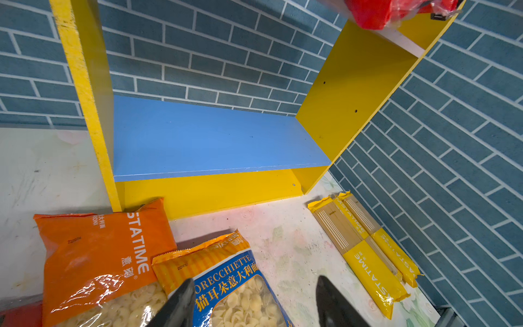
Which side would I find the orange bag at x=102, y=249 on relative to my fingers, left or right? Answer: Pretty sure it's left.
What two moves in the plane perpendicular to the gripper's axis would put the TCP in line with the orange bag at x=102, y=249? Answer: The gripper should go 215mm left and 113mm down.
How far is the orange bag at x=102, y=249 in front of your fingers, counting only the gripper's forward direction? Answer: Close to 133mm.
